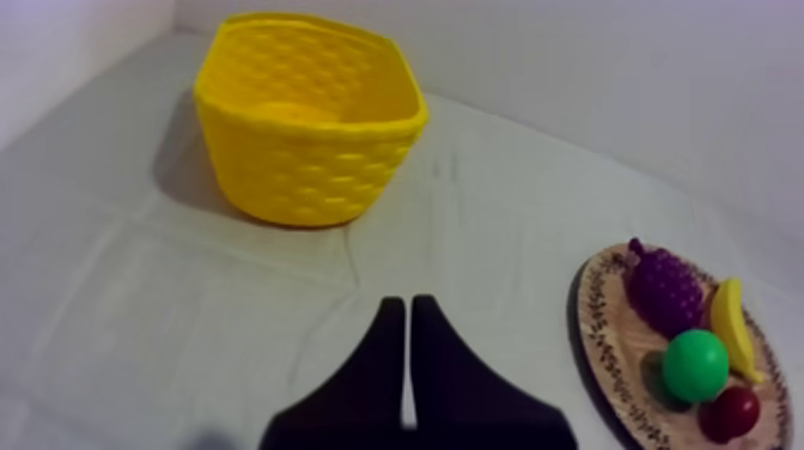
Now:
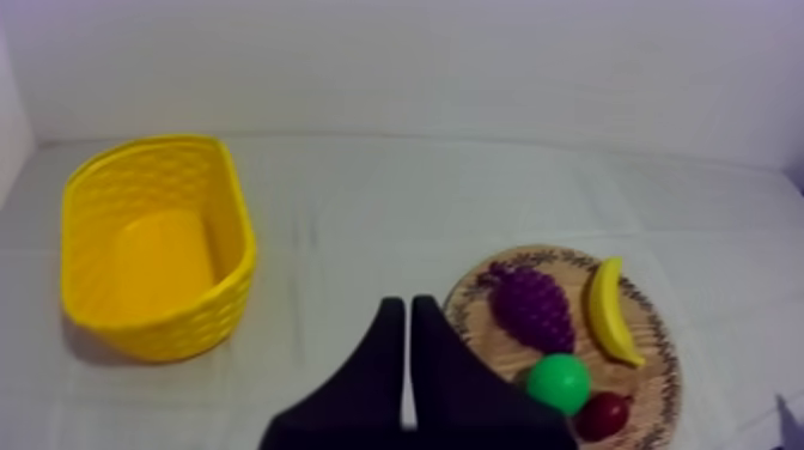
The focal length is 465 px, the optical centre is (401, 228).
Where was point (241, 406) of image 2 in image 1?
[341, 291]
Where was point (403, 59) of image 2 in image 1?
[564, 53]
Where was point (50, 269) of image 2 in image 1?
[159, 119]
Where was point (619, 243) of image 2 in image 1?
[735, 277]
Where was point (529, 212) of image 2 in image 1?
[657, 226]
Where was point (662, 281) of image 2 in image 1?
[773, 320]
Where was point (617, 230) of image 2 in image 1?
[734, 267]
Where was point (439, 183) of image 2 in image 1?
[576, 178]
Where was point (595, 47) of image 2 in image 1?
[731, 93]
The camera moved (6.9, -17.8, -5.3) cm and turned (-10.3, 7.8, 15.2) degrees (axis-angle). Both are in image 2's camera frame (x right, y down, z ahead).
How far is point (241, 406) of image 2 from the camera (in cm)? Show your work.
Same point in image 1: (341, 291)
Lens distortion: too large to triangulate
Estimated depth ≈ 42.6 cm
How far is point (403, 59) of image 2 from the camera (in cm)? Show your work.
Same point in image 1: (564, 53)
Lens distortion: too large to triangulate
Estimated depth ≈ 66.5 cm
